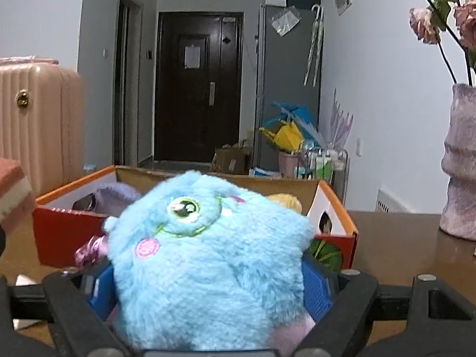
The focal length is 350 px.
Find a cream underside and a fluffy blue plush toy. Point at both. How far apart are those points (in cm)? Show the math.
Cream underside: pixel (13, 203), depth ≈ 16.5 cm
Fluffy blue plush toy: pixel (210, 255), depth ≈ 11.7 cm
Offset in the image plane ≈ 10.5 cm
Depth offset = 16.5 - 11.7 = 4.8 cm
Total distance = sqrt(offset in the image plane^2 + depth offset^2) = sqrt(10.5^2 + 4.8^2) = 11.5 cm
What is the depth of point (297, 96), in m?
2.959
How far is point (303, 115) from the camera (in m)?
2.632
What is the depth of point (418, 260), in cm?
38.9
